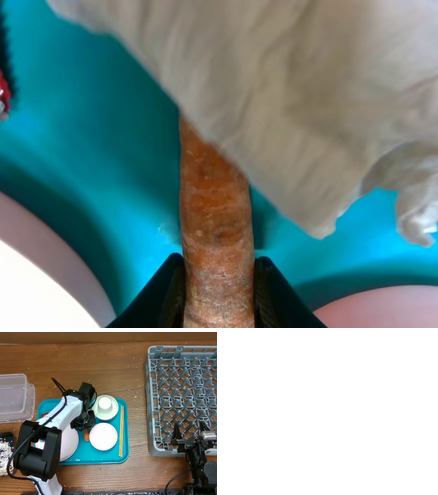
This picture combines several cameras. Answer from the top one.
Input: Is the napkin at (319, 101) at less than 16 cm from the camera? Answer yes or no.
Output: yes
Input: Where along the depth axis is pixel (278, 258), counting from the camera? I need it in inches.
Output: 4.1
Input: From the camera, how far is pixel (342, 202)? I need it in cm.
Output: 7.5
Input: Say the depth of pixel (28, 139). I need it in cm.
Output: 8.5
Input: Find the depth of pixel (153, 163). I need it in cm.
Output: 8.8
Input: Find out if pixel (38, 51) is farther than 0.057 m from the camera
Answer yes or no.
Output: yes
